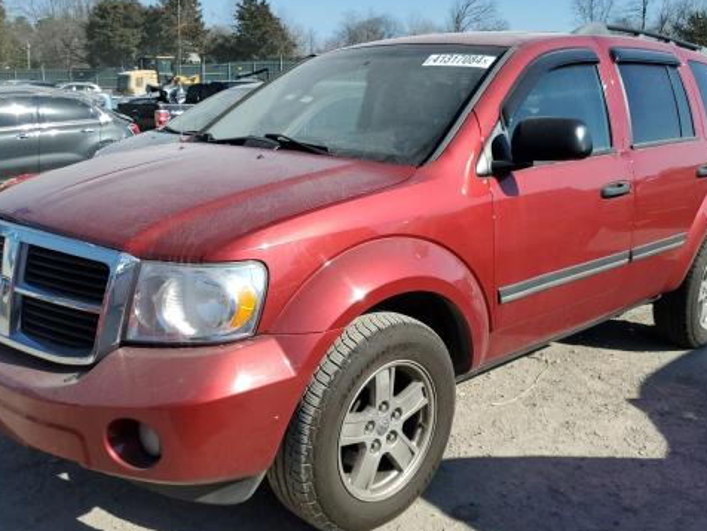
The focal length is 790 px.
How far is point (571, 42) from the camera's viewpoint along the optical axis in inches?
156

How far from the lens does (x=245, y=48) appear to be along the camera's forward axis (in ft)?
234

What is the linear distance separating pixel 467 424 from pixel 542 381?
805mm

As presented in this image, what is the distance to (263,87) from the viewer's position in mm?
4493

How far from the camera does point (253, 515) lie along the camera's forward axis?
313 centimetres

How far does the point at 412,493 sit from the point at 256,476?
77 cm

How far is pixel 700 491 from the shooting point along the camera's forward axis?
3360 millimetres

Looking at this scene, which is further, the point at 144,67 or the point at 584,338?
the point at 144,67

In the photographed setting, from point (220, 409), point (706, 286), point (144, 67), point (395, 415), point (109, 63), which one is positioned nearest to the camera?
point (220, 409)

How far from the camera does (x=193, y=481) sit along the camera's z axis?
2.48 m

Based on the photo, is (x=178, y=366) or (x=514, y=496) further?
(x=514, y=496)

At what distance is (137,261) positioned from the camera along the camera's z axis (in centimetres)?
251

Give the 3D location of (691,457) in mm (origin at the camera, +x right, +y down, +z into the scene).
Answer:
(1588, 900, 3681)

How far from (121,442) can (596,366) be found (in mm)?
3224

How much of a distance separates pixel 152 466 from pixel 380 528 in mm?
1009

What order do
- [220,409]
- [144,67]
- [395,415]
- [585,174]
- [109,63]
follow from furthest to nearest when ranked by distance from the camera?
[109,63], [144,67], [585,174], [395,415], [220,409]

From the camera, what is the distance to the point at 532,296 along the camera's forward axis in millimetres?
3565

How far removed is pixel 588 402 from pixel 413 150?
6.16 feet

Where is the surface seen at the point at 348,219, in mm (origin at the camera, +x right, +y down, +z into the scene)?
(-18, -161, 2765)

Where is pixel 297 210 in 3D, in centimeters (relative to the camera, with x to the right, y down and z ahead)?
(-19, -19, 270)

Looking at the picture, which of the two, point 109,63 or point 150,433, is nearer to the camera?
point 150,433

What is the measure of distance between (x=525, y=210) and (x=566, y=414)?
4.21 ft

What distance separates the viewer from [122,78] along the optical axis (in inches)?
2034
